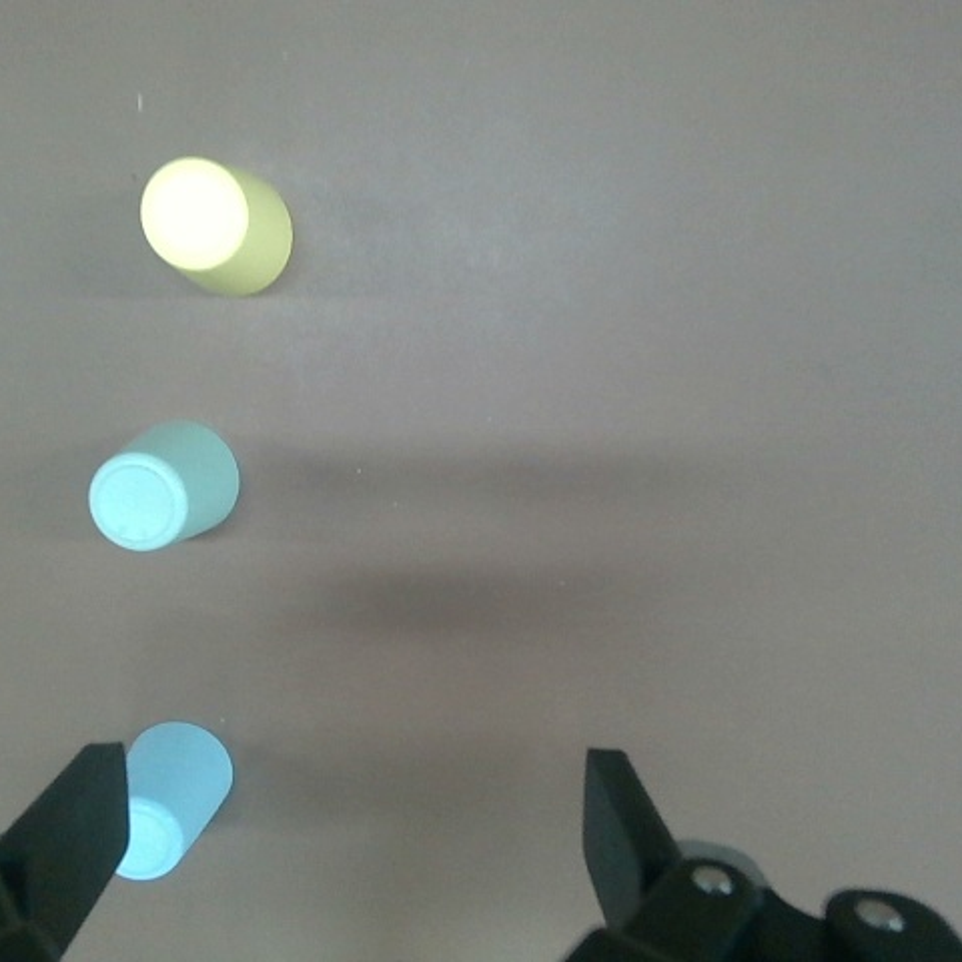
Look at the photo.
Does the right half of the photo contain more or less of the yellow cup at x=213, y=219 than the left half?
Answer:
less
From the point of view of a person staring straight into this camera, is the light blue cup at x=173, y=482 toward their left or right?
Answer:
right
